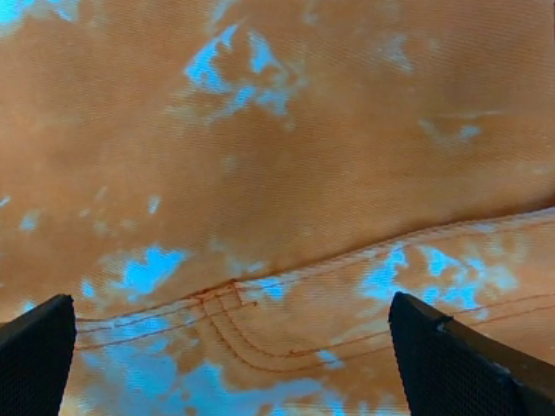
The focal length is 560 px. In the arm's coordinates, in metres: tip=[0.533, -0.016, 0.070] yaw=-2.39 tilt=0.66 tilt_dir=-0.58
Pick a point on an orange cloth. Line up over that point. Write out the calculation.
Orange cloth: pixel (225, 116)
Where the gripper would land: (254, 263)
Gap right in the image ≈ -0.009 m
Gap up in the image ≈ 0.049 m
Image right, in the arm's axes = (cos(yaw), sin(yaw)) = (cos(-2.39), sin(-2.39)) = (-0.731, -0.683)
Image up, in the arm's axes = (-sin(yaw), cos(yaw)) = (0.683, -0.731)
Move = gap right × image right + gap up × image up = -0.009 × (-0.731, -0.683) + 0.049 × (0.683, -0.731) = (0.040, -0.030) m
New position = tip + move = (0.533, -0.016) + (0.040, -0.030) = (0.573, -0.046) m
Length of the move = √(0.040² + (-0.030)²) = 0.050 m
Lined up already (within 0.02 m)? 0.050 ≥ 0.02, so no
